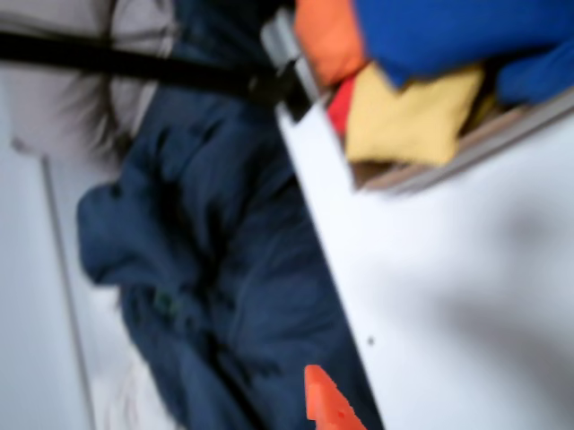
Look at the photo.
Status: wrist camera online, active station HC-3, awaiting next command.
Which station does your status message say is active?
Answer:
HC-3
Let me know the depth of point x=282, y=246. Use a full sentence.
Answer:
Point x=282, y=246 sits 40 centimeters from the camera.
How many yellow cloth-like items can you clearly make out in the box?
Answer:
One
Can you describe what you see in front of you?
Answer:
The view is blurry and tilted. A white surface holds an open box or tray of bright cloth-like items, and a large heap of dark navy fabric lies alongside it. A dark bar crosses the upper left, with greyish fabric behind it, and an orange-red tip pokes in at the bottom edge.
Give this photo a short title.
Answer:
Colourful cloths beside dark fabric
